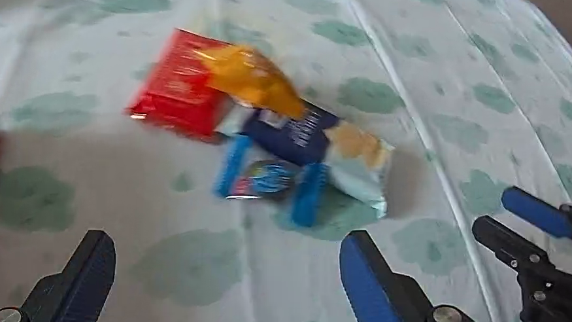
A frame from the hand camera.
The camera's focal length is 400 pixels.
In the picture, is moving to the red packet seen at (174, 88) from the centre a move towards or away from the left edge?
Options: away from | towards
towards
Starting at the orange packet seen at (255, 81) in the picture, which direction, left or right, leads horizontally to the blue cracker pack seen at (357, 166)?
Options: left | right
right
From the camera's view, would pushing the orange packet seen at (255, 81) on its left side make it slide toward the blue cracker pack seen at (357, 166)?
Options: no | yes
yes
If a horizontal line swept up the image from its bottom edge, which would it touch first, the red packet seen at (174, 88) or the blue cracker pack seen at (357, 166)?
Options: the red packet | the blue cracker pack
the blue cracker pack
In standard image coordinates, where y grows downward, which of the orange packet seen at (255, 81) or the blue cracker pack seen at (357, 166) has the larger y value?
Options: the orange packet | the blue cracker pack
the blue cracker pack
